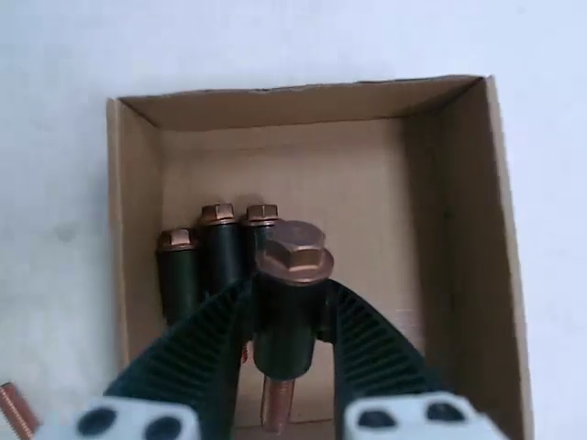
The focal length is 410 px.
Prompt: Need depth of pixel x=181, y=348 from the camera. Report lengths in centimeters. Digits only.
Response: 9.7

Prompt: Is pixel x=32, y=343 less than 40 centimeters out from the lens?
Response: Yep.

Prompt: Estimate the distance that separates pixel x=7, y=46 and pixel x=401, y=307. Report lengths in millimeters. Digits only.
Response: 233

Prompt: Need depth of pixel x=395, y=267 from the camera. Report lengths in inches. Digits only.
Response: 8.1

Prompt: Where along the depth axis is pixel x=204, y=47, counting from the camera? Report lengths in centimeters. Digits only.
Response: 20.6

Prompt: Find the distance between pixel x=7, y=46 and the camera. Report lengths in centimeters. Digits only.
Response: 20.1

